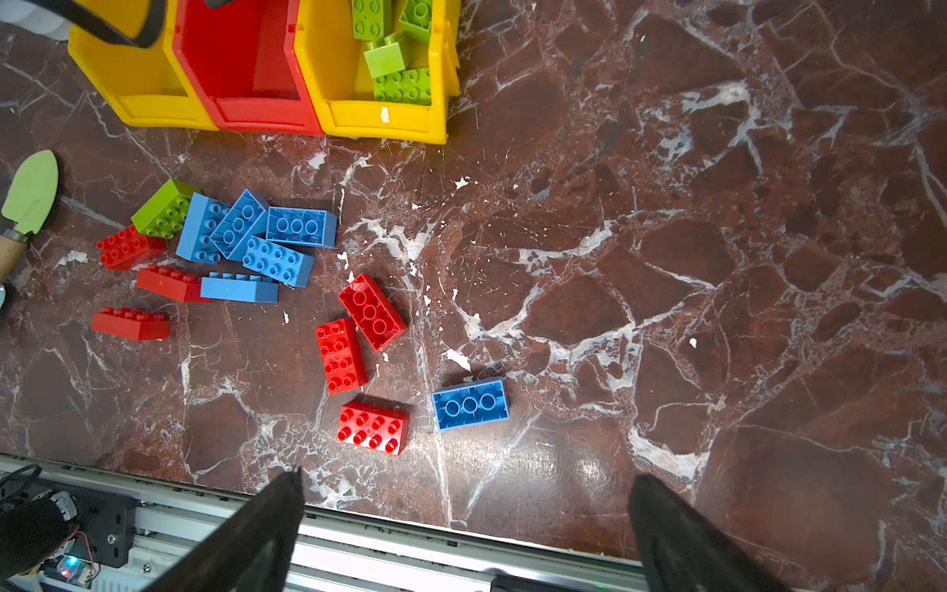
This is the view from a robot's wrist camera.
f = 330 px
Which direction, right or left as seen in the image, should the blue brick at (x=471, y=403) be nudged to get it farther from the lime green lego at (x=159, y=218)?
right

Would shifting the blue brick at (x=471, y=403) to the right, in the camera's view, reduce its clearance from the lime green lego at (x=159, y=218)?
no

Scanning the photo bottom row first and moving up, which gets encountered later, the lime green lego at (x=159, y=218) or the blue brick at (x=471, y=403)?
the lime green lego

